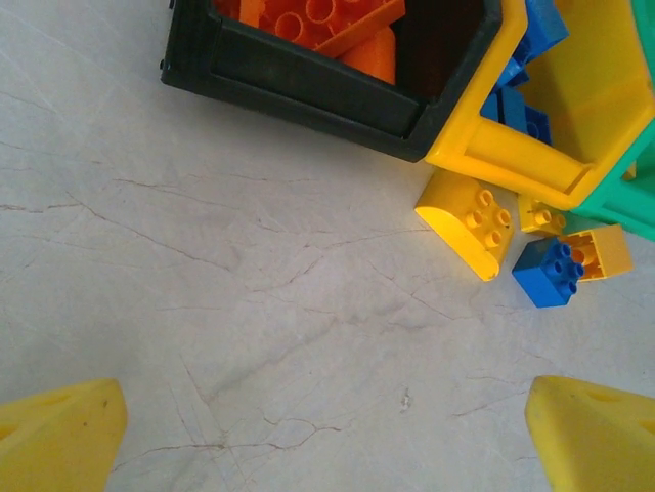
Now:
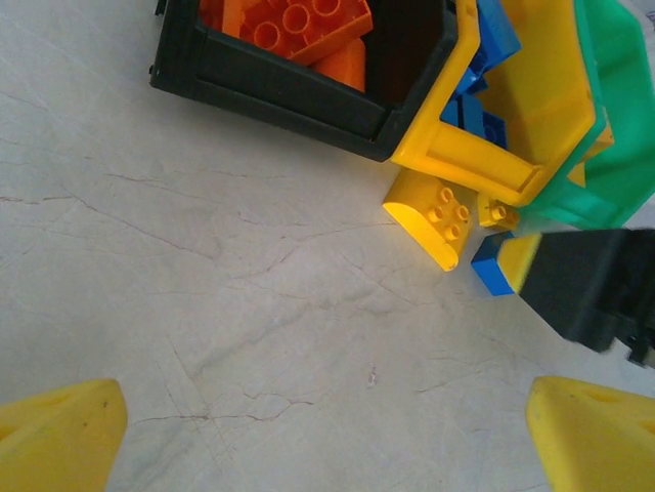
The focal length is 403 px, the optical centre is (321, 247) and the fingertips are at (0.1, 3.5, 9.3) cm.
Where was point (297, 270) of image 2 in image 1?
[322, 281]
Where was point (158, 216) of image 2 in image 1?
[171, 224]
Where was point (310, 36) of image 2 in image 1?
[336, 25]
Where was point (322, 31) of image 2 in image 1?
[349, 19]
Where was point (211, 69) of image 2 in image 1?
[227, 62]
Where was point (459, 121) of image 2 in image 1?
[499, 116]
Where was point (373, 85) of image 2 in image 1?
[403, 78]
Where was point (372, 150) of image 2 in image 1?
[403, 149]
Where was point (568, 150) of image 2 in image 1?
[624, 146]
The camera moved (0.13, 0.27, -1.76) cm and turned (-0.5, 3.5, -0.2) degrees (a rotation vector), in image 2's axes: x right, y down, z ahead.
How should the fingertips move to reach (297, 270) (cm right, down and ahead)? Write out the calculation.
Match in image 1: (322, 281)
Lens distortion: small
Corrected for the turn = (322, 281) rotated by (0.5, -3.5, 0.2) degrees = (297, 277)
Disparity in y = 277 - 270 = 7 px, too small to triangulate
Estimated depth ≈ 20.3 cm
Right of the camera = (x - centre x) · depth / focal length = (297 - 321) · 20.3 / 403 = -1.2 cm
Down from the camera = (y - centre y) · depth / focal length = (270 - 247) · 20.3 / 403 = 1.2 cm
From the fingertips = (right, down, depth) - fingertips = (-1.2, 1.2, 20.3) - (0.1, 3.5, 9.3) = (-1.3, -2.3, 11.0) cm
Between the fingers? no
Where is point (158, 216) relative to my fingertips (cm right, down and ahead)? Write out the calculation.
Match in image 1: (171, 224)
Lens distortion: small
Corrected for the turn = (171, 224) rotated by (0.5, -3.5, 0.2) degrees = (142, 219)
Disparity in x = 142 - 158 = -16 px
Pixels from centre = 142 - 321 = -179 px
Depth = (focal length · move right - pixels from centre · move ahead) / disparity = (403 · 0.13 - (-179) · (-1.76)) / (-16) = (52.39 - 315.04) / (-16) = -262.65 / (-16) = 16.4 cm
Right of the camera = (x - centre x) · depth / focal length = (158 - 321) · 16.4 / 403 = -6.6 cm
Down from the camera = (y - centre y) · depth / focal length = (216 - 247) · 16.4 / 403 = -1.3 cm
From the fingertips = (right, down, depth) - fingertips = (-6.6, -1.3, 16.4) - (0.1, 3.5, 9.3) = (-6.7, -4.8, 7.1) cm
Between the fingers? no
